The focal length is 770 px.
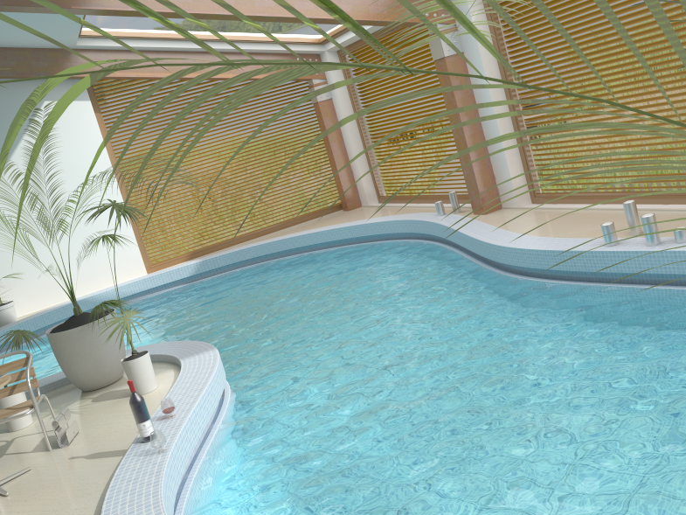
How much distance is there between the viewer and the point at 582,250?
23.0 ft

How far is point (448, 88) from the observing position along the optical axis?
629 mm

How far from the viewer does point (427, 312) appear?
769cm

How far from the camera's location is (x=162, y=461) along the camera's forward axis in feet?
16.0

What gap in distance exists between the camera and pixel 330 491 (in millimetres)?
4598

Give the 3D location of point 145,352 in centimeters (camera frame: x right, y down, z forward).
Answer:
(-173, 84, 684)

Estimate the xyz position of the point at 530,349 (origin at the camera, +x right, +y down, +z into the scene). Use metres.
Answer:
(1.43, 0.70, 5.93)

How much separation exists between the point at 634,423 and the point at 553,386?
0.84 m

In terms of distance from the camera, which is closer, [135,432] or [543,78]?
[135,432]

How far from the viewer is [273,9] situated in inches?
367

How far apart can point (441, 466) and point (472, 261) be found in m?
4.98

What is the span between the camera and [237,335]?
8.98 metres

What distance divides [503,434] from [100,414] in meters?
3.52

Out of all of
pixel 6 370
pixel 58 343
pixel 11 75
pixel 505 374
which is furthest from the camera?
pixel 11 75

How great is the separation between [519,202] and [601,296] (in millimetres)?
3840

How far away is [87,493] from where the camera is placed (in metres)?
4.93

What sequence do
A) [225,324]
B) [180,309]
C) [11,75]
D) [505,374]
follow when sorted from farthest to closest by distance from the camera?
[11,75] → [180,309] → [225,324] → [505,374]

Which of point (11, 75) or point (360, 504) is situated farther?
point (11, 75)

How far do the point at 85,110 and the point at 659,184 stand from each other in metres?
11.7

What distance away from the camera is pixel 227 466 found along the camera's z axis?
5.39m

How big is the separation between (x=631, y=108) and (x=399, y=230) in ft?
37.2

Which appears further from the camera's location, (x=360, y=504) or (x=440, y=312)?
(x=440, y=312)

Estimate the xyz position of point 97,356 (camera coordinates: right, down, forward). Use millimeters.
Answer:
(-2262, 909, 7188)
